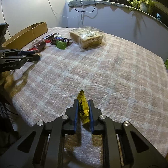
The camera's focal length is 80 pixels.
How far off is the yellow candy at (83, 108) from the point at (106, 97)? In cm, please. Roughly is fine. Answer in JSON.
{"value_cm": 5}
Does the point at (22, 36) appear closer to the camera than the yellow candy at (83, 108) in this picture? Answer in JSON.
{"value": false}
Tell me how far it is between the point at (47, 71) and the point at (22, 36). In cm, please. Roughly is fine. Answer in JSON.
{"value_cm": 26}
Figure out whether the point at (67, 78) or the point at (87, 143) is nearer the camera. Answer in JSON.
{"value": "point at (87, 143)"}
